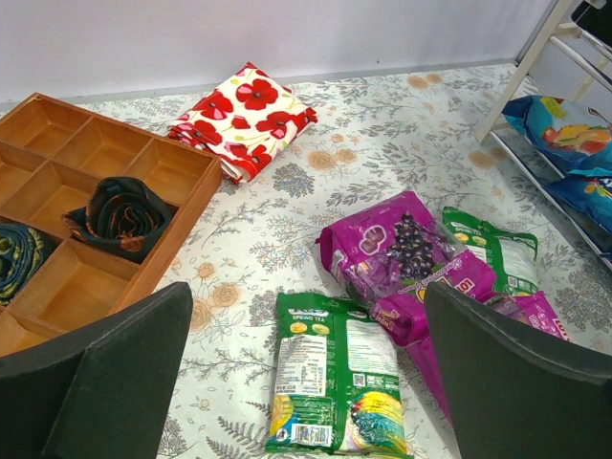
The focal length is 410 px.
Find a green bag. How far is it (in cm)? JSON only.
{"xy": [336, 402], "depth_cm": 38.0}
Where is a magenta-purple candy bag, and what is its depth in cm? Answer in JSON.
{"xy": [391, 252], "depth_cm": 45.4}
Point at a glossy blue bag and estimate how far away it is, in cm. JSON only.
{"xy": [589, 147], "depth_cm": 53.8}
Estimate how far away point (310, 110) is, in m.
0.601
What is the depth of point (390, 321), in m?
0.424
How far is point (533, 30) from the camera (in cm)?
84.0
